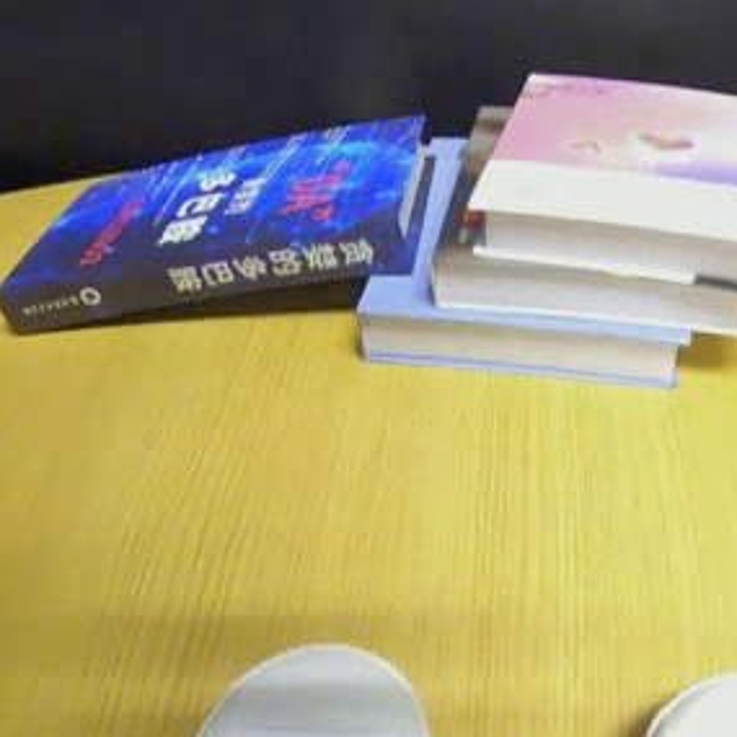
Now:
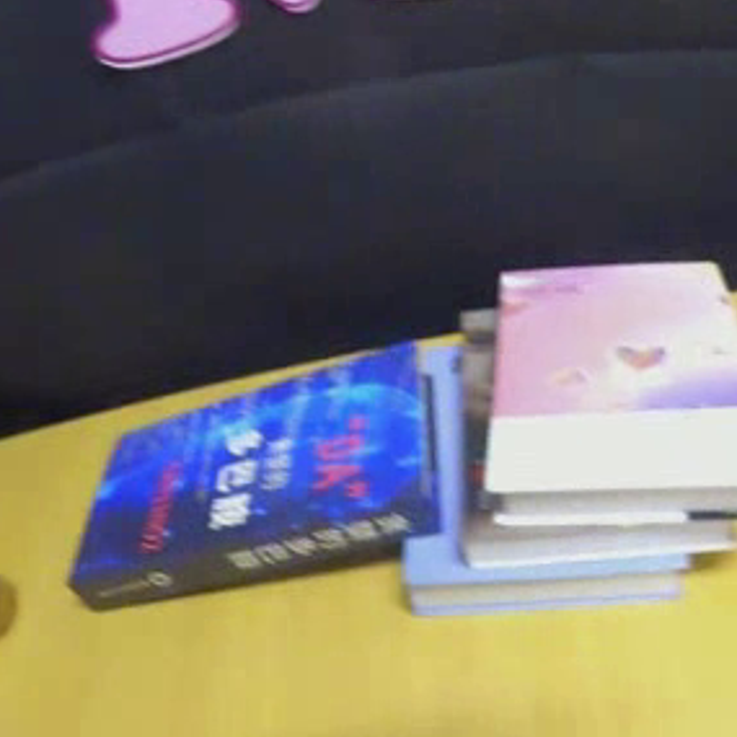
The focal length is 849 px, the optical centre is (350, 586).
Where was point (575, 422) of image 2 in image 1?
[582, 174]
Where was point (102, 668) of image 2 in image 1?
[7, 388]
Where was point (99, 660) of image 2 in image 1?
[7, 380]
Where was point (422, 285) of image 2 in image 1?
[445, 95]
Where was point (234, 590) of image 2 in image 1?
[170, 321]
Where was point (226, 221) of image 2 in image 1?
[260, 3]
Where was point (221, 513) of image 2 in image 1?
[172, 232]
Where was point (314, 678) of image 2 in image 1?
[234, 417]
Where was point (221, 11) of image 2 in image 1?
out of view
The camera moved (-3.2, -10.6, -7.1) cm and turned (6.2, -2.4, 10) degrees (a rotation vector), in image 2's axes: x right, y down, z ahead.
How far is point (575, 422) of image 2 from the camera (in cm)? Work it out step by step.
Same point in image 1: (582, 174)
Lens distortion: too large to triangulate
Depth by eye ~ 46.0 cm
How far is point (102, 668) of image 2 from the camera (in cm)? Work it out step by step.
Same point in image 1: (7, 388)
Lens distortion: too large to triangulate
Depth by eye ~ 55.6 cm
